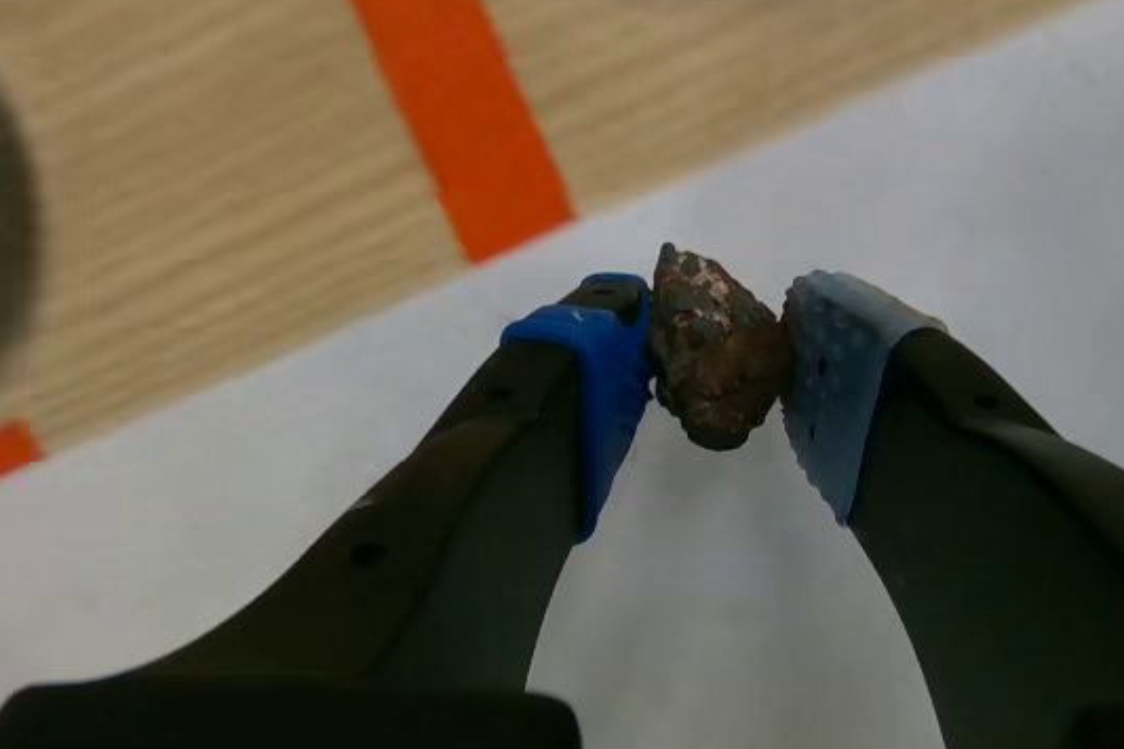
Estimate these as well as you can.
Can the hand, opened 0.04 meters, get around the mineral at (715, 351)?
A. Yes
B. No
A

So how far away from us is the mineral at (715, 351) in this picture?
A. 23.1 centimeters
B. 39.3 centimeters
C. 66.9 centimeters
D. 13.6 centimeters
D

